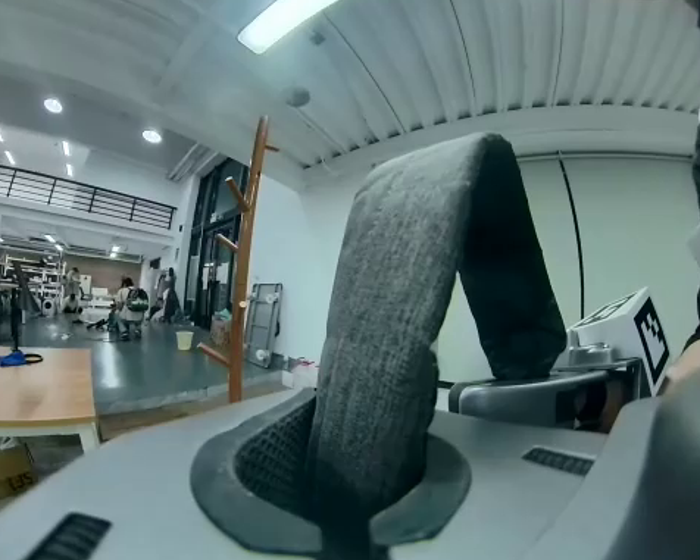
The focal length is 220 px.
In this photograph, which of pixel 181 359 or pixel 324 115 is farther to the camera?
pixel 181 359

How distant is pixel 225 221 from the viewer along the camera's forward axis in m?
4.120

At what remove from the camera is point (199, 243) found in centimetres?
462.0

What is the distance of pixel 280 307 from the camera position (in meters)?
2.723

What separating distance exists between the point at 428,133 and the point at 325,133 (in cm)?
103.9

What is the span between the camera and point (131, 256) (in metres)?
3.993

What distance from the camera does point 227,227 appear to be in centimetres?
408.8

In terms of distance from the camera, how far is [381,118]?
6.177ft

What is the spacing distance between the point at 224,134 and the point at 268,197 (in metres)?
1.410

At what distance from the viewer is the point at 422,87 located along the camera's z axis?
4.845ft

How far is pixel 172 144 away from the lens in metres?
3.789

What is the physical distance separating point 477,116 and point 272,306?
3.045 m

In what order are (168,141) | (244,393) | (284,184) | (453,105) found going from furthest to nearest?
(168,141) > (284,184) > (244,393) > (453,105)

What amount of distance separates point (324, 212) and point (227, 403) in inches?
90.79

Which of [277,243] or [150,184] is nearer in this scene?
[277,243]

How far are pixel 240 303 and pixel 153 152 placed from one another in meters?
6.452

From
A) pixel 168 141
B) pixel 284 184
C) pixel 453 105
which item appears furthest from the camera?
pixel 168 141

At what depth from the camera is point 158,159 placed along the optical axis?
4.067 metres

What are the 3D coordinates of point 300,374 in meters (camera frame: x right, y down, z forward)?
(-0.548, 1.085, 2.375)

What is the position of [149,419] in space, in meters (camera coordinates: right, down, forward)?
(-1.498, 1.088, 1.112)

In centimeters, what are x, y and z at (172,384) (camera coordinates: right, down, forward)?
(-167.6, 102.1, 161.1)

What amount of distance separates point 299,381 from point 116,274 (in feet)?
17.226

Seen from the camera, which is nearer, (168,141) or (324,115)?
(324,115)
